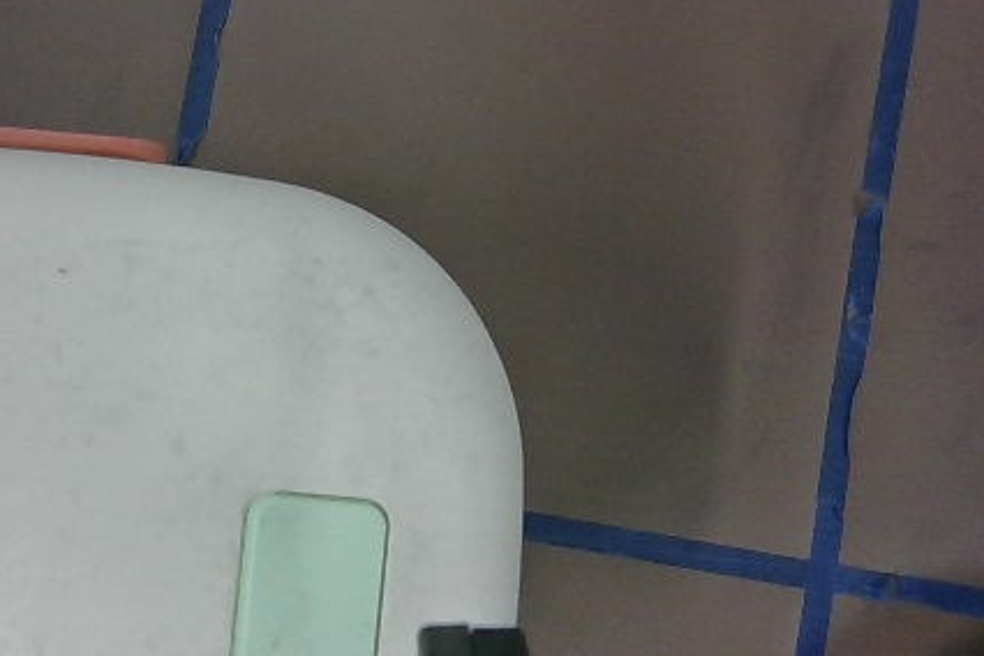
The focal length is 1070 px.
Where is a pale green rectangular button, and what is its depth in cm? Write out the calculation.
Position in the image: (312, 617)
Edge pixels: (233, 615), (380, 630)
Size in pixels = √((380 - 233)² + (630 - 615)²) = 148 px
True size ≈ 2.6 cm
Distance from the camera = focal length × true size / size in pixels = 1070 × 2.6 / 148 = 18.8 cm
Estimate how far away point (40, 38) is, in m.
0.388
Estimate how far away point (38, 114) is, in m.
0.387
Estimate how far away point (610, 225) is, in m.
0.382
